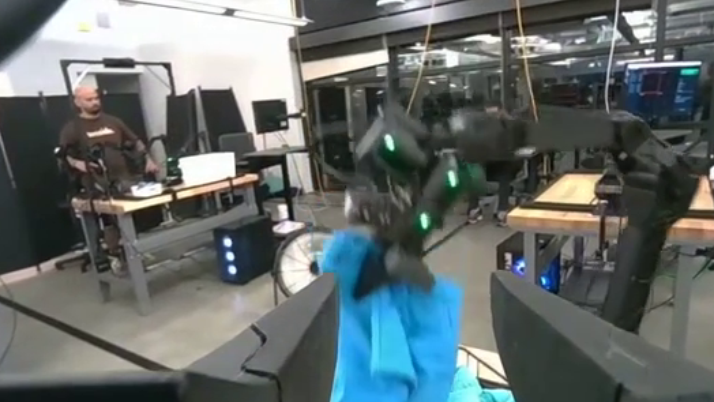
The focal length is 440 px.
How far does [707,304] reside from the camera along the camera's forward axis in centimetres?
243.8

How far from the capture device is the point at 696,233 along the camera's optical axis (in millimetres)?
1460

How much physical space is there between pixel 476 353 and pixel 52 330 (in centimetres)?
335.6

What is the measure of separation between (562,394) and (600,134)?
21.89 inches

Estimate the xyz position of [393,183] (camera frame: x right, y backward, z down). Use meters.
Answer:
(0.040, -0.484, -0.019)

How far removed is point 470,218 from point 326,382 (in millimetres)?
4297

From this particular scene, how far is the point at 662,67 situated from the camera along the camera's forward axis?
9.357 feet

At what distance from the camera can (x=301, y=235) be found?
114.81 inches

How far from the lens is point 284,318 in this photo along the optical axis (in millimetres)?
79

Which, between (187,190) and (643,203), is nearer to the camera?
(643,203)

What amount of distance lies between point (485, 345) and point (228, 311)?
6.030 ft

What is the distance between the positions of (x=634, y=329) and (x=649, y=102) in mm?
2954

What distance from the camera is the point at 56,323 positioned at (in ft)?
10.688

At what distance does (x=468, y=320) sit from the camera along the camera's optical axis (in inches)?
97.34

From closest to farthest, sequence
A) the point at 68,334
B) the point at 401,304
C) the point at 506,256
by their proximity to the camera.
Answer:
the point at 401,304 < the point at 506,256 < the point at 68,334

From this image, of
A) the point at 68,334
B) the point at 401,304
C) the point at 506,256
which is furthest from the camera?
the point at 68,334

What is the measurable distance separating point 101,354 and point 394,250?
9.476 ft

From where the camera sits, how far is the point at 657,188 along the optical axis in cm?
52.0

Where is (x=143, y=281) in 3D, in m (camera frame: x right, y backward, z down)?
(-1.572, -3.313, 0.597)

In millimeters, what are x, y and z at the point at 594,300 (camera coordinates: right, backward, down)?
(1323, -2356, 553)

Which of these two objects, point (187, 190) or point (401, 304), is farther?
point (187, 190)

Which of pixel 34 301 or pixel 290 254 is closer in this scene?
pixel 290 254

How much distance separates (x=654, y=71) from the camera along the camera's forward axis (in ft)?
9.393
